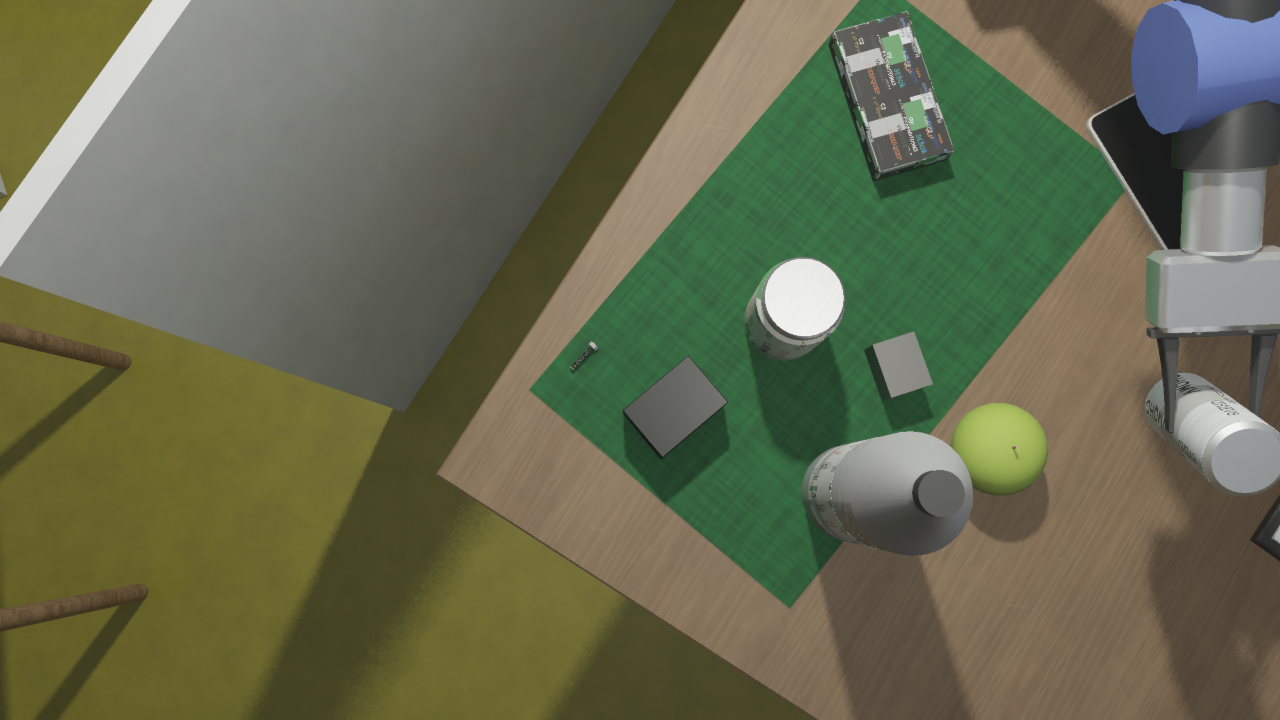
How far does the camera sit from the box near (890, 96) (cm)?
About 102.5 centimetres from the camera.
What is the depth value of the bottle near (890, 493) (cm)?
Looks like 74.4 centimetres.
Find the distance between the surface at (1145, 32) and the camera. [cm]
Maybe 74.3 centimetres.
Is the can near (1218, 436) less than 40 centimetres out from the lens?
no
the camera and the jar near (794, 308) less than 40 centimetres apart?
no
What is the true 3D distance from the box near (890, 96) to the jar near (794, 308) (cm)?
Roughly 26.2 centimetres in a straight line.
